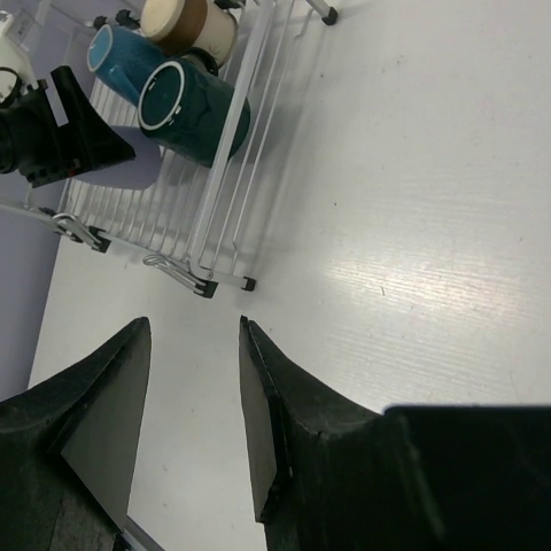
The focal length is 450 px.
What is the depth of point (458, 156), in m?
0.360
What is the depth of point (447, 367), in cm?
34.2
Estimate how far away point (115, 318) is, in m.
0.657
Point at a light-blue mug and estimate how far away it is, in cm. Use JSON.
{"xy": [124, 57], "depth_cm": 49.7}
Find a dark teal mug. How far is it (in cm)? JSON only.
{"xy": [185, 102], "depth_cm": 41.5}
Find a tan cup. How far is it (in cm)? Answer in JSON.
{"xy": [180, 25], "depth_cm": 46.0}
